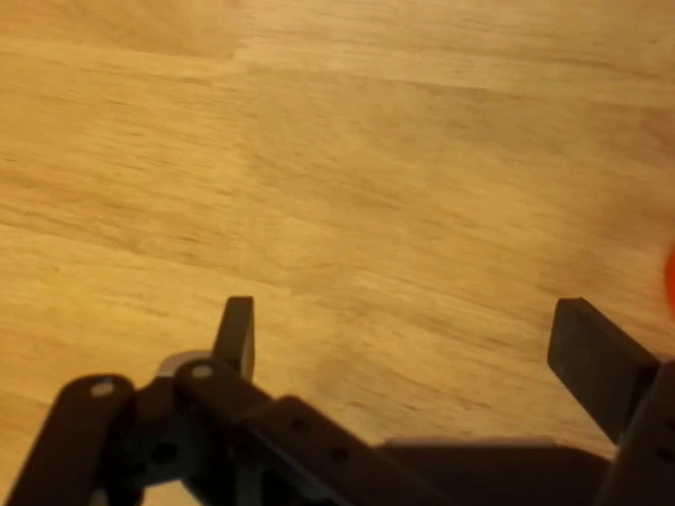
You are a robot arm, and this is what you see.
Is pixel [11, 451] nearer the camera than pixel [381, 80] is? Answer yes or no.
No
depth from camera for pixel [7, 81]
Answer in inches. No need to be exact.
8
I need the actual distance from pixel [11, 451] to pixel [381, 80], not the on-screen one. Answer in inches. No need to be exact.
9
